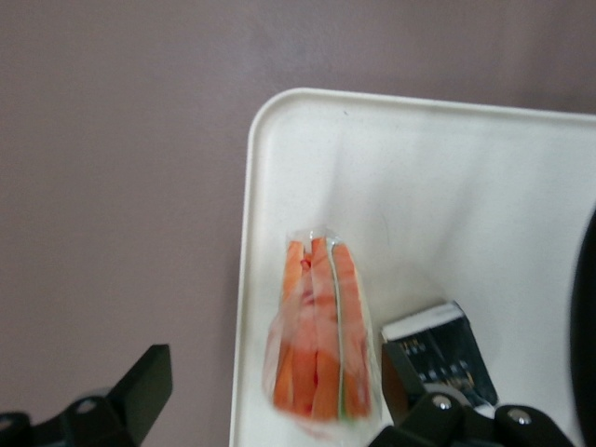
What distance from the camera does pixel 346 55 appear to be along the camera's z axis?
22.0cm

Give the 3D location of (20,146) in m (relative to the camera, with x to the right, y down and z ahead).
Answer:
(-0.194, -0.053, 0.244)

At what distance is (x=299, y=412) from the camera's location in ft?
0.50

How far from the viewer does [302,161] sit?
0.23 metres

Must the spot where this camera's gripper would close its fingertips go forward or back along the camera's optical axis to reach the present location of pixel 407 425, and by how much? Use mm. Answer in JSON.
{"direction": "back", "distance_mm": 70}

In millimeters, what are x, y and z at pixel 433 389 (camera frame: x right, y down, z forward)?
(40, 50, 108)

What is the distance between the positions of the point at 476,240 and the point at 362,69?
0.13 m

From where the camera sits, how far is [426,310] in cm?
24.5

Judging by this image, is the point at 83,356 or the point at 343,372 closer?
the point at 343,372

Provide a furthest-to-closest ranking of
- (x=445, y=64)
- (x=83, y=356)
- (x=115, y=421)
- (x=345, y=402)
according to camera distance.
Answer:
(x=83, y=356) > (x=445, y=64) > (x=345, y=402) > (x=115, y=421)

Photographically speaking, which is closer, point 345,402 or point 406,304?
point 345,402

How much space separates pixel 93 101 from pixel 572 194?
316 mm

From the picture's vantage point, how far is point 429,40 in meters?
0.22

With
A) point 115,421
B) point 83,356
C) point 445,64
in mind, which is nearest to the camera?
point 115,421

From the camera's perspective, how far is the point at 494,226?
232mm

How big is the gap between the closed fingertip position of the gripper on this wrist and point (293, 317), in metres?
0.02

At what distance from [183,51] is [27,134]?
0.12 m

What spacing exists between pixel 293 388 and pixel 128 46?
0.23m

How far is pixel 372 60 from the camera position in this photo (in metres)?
0.22

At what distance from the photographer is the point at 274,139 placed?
0.23m

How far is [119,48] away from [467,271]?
0.27m

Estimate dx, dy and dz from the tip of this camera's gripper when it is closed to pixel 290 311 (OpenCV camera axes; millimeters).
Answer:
(4, -9, 28)

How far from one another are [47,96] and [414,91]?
0.787 feet

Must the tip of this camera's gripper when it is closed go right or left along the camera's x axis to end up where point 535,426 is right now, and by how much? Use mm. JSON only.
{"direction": "right", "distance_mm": 66}

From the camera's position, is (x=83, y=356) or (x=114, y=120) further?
(x=83, y=356)

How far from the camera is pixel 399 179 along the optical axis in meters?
0.23

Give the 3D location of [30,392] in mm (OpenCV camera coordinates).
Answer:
(-215, 133, 282)
